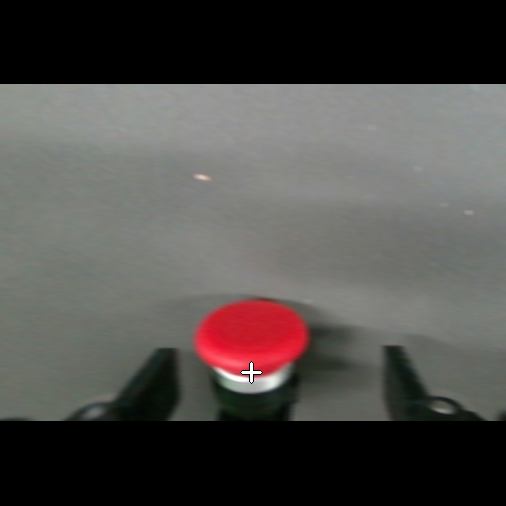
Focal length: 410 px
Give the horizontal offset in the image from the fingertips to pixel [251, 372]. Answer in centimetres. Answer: Left: 0.8 cm.
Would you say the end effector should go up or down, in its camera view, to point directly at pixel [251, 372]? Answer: Up.
